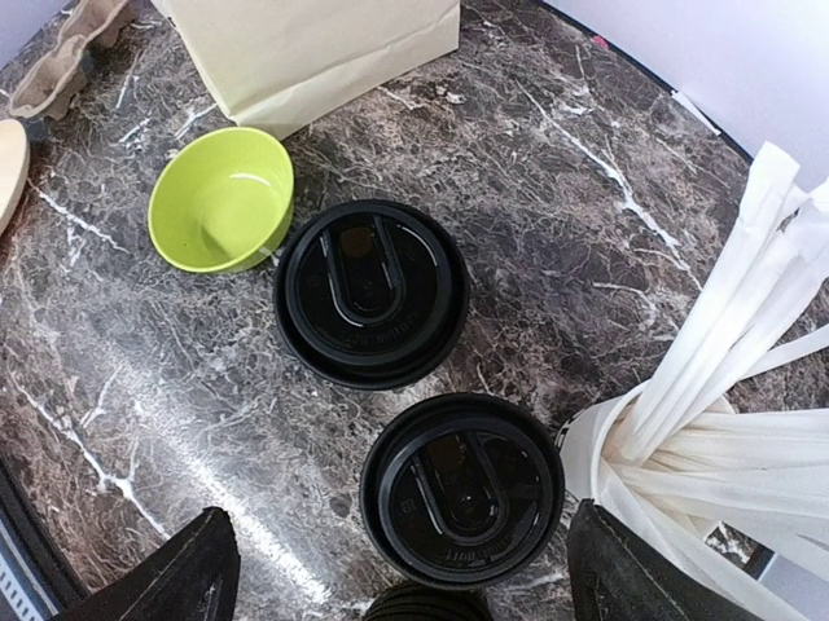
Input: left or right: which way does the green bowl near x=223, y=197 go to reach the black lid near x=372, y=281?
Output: Right
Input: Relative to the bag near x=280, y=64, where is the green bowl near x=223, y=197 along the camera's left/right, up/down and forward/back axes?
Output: Left by 57 millimetres / down by 80 millimetres / forward by 58 millimetres
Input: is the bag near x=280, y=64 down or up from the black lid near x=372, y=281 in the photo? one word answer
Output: Up
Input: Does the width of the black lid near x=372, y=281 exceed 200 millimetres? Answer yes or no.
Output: No
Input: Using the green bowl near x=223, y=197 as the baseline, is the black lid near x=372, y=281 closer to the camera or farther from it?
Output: Closer
